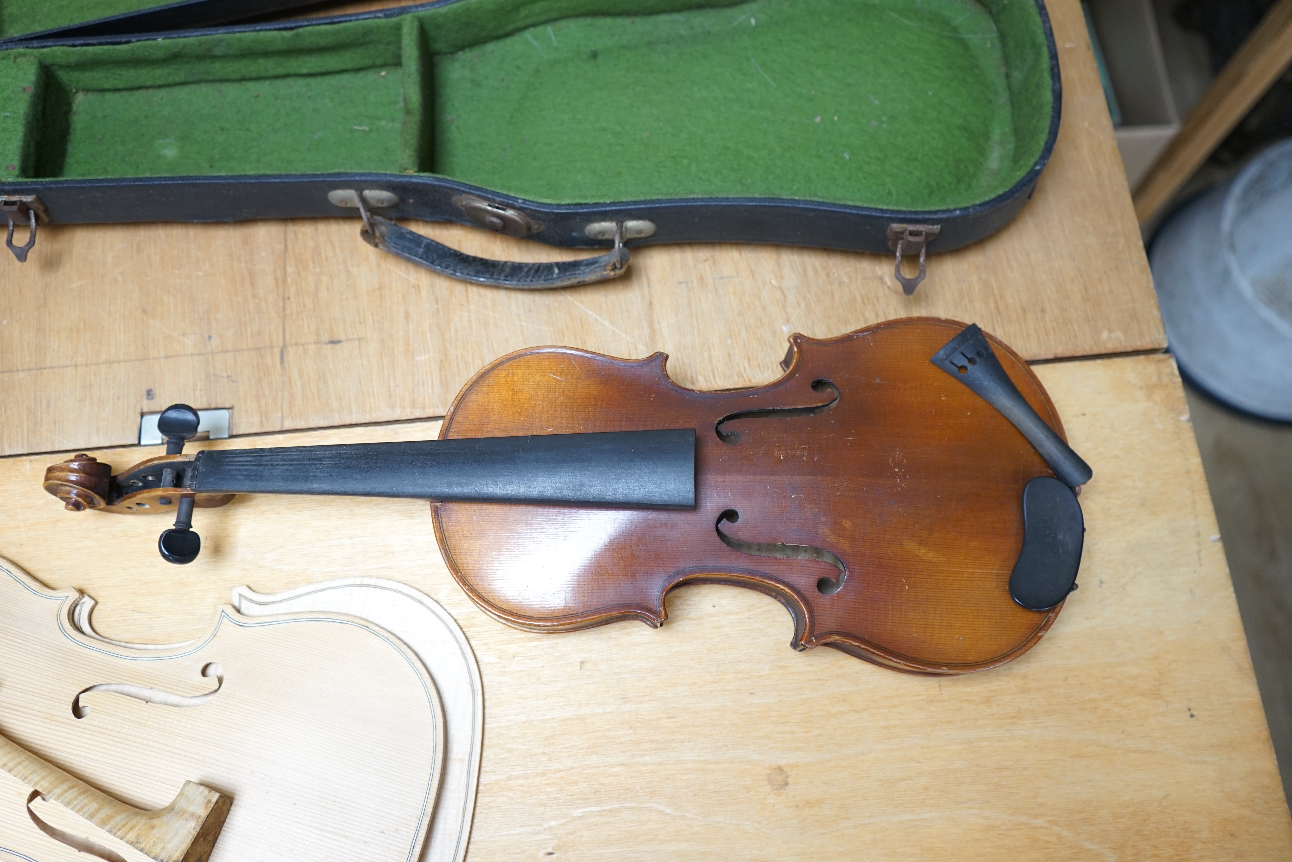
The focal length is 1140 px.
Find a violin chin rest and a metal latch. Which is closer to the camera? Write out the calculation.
Violin chin rest: pixel (1048, 545), depth ≈ 62.0 cm
Metal latch: pixel (497, 216), depth ≈ 71.6 cm
Compare the depths: 62.0 < 71.6
Answer: violin chin rest
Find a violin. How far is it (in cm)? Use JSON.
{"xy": [712, 489], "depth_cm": 63.1}
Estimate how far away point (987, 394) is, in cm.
64.3
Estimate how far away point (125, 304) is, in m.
0.751
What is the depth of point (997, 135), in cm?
75.9
